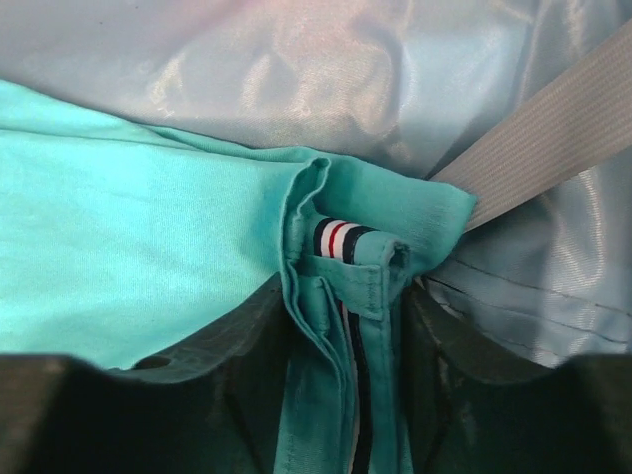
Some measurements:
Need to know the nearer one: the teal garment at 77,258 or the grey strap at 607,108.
grey strap

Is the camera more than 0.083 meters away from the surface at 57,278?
yes

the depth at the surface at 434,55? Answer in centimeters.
13.4

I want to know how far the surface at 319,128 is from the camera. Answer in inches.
5.7

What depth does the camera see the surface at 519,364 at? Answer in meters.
0.072

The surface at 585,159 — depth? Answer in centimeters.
9.1

